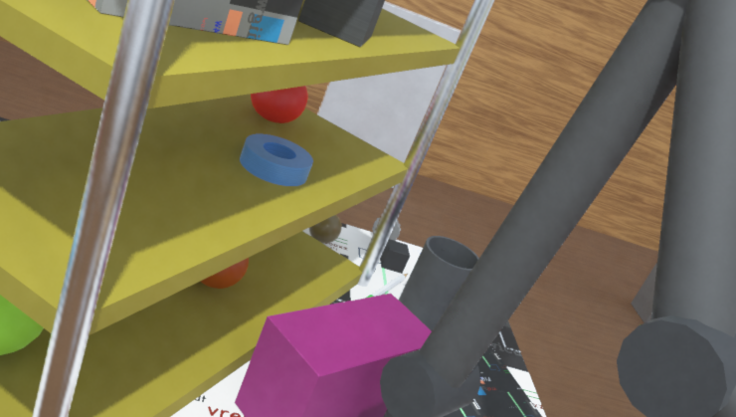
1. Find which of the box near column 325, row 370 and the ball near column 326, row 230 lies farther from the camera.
The ball.
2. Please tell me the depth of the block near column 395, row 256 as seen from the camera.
About 914 millimetres.
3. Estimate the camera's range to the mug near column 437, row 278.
About 784 millimetres.
